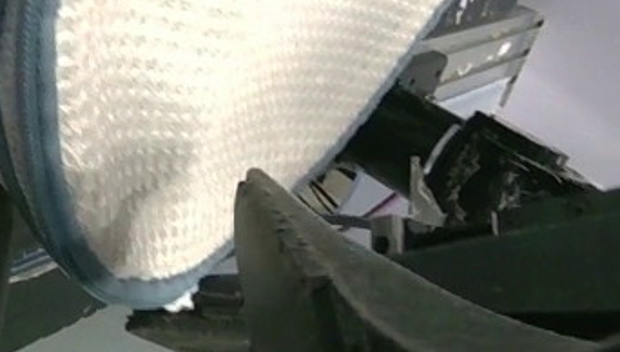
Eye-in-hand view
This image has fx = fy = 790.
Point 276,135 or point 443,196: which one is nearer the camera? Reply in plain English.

Point 276,135, I think.

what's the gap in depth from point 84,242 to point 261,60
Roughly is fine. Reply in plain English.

3 cm farther.

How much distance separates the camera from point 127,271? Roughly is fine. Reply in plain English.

Close to 15 cm.

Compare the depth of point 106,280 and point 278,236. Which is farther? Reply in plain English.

Point 106,280 sits farther back.

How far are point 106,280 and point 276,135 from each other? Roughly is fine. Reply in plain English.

They're about 6 cm apart.

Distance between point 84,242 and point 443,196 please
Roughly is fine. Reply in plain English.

Looks like 38 cm.

